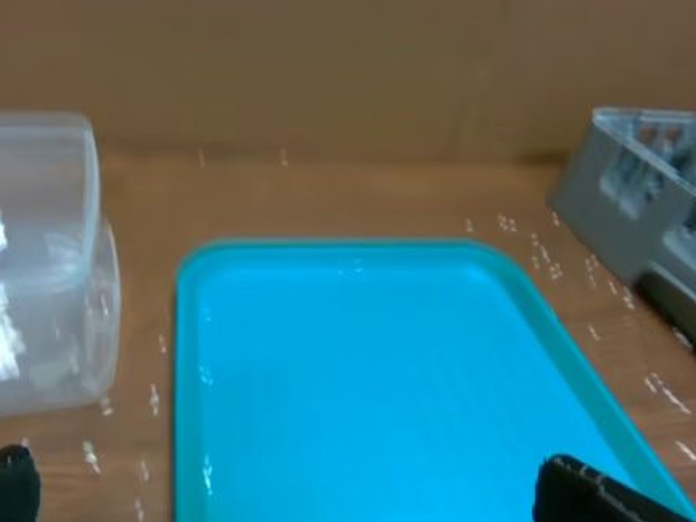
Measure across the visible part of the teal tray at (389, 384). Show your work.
Physical span ≈ 30.5 cm
Edge pixels: (176, 410), (621, 410)
Apparent span = 621 − 176 = 445 px
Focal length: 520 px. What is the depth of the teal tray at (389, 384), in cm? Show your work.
Depth = focal length × physical span / apparent span = 520 × 30.5 / 445 = 35.6 cm
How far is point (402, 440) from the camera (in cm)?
33.9
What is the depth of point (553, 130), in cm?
65.2
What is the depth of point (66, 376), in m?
0.34
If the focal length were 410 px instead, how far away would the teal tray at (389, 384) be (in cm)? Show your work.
Depth = focal length × physical span / apparent span = 410 × 30.5 / 445 = 28.1 cm
